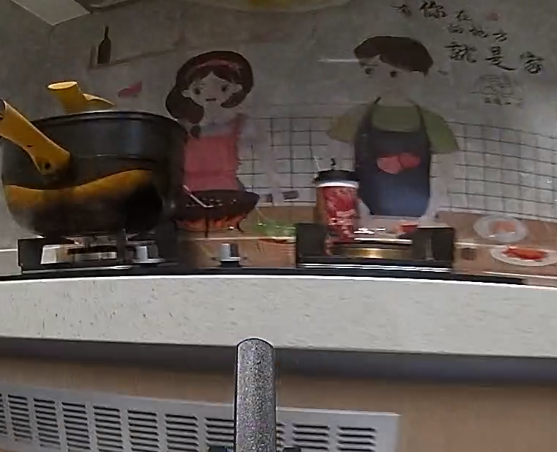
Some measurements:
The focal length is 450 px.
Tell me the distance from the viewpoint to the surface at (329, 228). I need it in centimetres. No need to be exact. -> about 83 centimetres
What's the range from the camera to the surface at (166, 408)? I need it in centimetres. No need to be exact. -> about 36 centimetres
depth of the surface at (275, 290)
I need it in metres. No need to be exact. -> about 0.33 metres
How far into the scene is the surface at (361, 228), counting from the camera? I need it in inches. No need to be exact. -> about 36 inches
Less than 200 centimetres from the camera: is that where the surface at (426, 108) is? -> yes
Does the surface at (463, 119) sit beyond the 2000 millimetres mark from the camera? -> no
